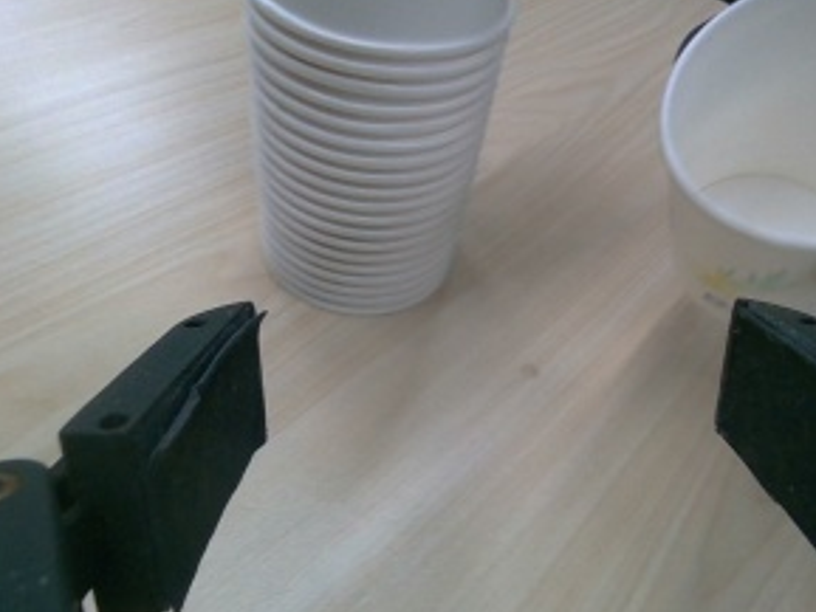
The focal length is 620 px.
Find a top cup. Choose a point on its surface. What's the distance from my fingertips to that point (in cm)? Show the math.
Where the fingertips would meet: pixel (484, 337), depth ≈ 11.4 cm
Top cup: pixel (371, 7), depth ≈ 13.7 cm
Forward = object depth − fingertip depth = 13.7 − 11.4 = 2.3 cm
Right of the fingertips ≈ -2.3 cm
Down from the fingertips ≈ -7.3 cm
Distance = √(forward² + right² + down²) = √(2.3² + (-2.3)² + (-7.3)²) = 8.0 cm
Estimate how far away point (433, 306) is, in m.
0.23
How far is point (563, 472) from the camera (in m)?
0.19
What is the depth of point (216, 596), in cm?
15.4
